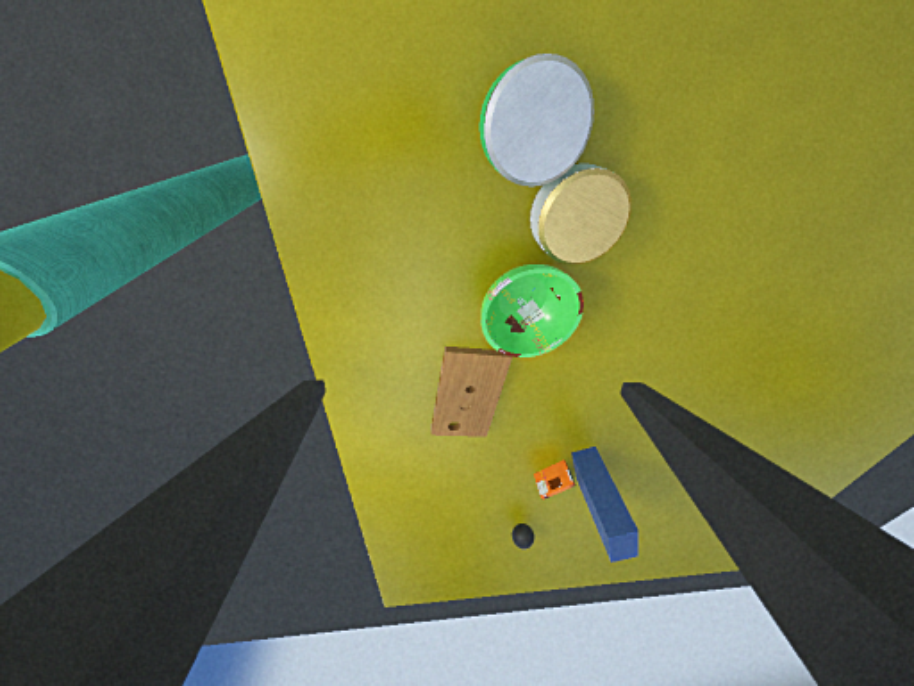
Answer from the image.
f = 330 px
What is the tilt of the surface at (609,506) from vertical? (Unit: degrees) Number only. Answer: 0
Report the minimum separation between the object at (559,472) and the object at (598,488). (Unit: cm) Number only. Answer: 1.2
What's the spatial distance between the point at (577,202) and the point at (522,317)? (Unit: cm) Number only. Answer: 13.9
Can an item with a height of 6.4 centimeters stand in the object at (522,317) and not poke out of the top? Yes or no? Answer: no
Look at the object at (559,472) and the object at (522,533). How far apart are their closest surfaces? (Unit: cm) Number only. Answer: 15.6
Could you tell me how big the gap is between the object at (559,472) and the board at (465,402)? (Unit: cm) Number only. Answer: 16.0
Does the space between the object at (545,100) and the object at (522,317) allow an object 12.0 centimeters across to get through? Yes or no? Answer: no
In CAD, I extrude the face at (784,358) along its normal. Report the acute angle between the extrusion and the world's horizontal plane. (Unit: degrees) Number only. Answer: 90
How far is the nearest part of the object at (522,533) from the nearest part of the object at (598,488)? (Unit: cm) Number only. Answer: 15.5
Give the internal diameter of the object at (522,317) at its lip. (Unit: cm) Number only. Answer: 9.7
